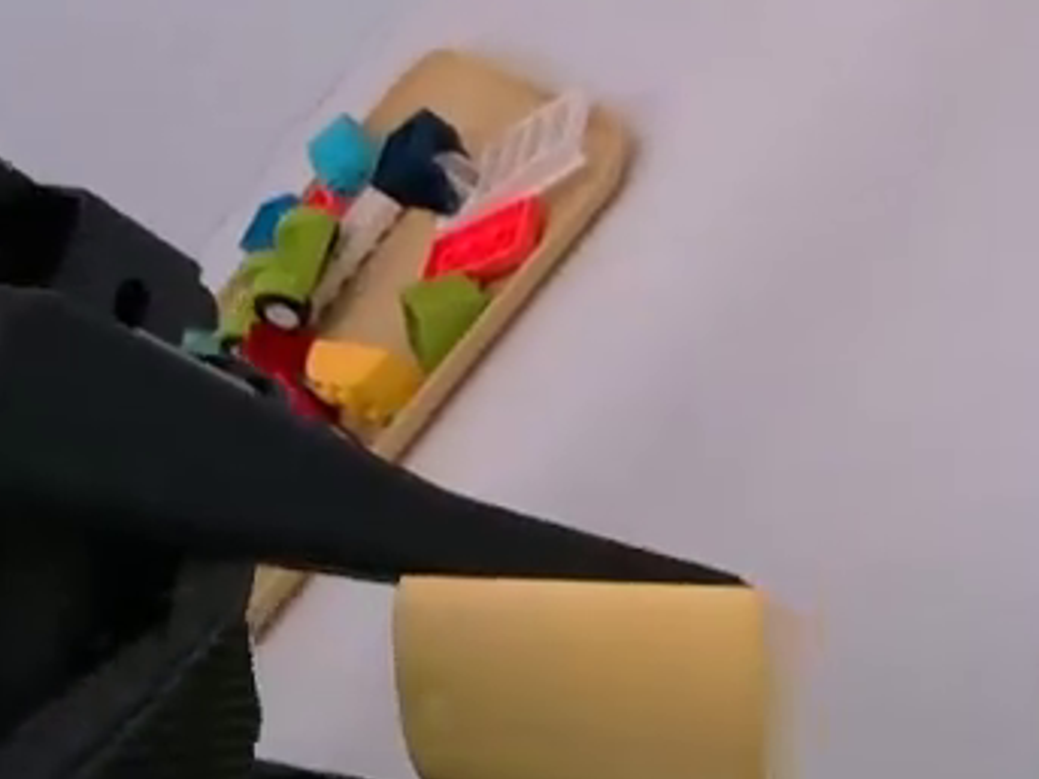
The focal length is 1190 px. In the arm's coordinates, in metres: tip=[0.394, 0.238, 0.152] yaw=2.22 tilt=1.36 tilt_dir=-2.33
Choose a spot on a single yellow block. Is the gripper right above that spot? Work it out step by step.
Single yellow block: pixel (586, 680)
Spot straight below the gripper: (729, 707)
Error right in the picture ≈ -0.010 m
Error up in the picture ≈ 0.003 m
Picture right, in the arm's axes = (cos(yaw), sin(yaw)) = (cos(2.22), sin(2.22)) = (-0.605, 0.797)
Picture up, in the arm's axes = (-sin(yaw), cos(yaw)) = (-0.797, -0.605)
Move = error right · picture right + error up · picture up = -0.010 · (-0.605, 0.797) + 0.003 · (-0.797, -0.605) = (0.004, -0.010) m
Target = tip + move = (0.394, 0.238) + (0.004, -0.010) = (0.398, 0.228) m
Distance to move = √(0.004² + (-0.010)²) = 0.011 m
Lined up (within 0.02 m)? 0.011 < 0.02, so yes
